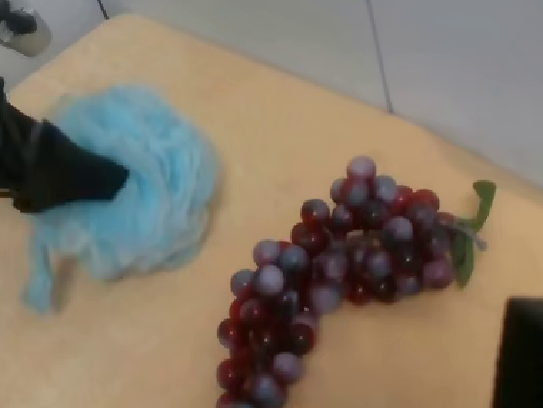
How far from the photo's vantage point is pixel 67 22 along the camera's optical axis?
2.714 feet

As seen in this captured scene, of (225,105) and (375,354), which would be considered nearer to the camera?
(375,354)

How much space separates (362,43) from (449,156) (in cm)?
9.8

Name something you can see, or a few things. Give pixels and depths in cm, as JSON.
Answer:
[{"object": "pouf", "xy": [146, 182], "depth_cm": 62.5}]

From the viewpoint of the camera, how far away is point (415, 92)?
0.594 metres

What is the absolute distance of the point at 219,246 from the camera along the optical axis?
622 mm

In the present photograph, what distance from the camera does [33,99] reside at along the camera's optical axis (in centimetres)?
81.2

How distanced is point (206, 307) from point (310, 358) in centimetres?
8.7

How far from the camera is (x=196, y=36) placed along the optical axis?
78.3cm

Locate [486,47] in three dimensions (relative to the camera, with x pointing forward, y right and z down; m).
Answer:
(0.516, 0.124, -0.090)

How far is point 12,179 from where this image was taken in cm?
53.9

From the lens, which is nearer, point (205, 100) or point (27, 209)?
point (27, 209)

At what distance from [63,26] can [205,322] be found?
1.264 ft

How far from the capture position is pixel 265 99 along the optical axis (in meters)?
0.709

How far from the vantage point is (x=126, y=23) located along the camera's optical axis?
2.738 feet

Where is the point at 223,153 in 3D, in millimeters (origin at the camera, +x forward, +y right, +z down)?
(687, -38, -39)

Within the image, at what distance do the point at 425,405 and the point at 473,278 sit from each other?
0.305 ft
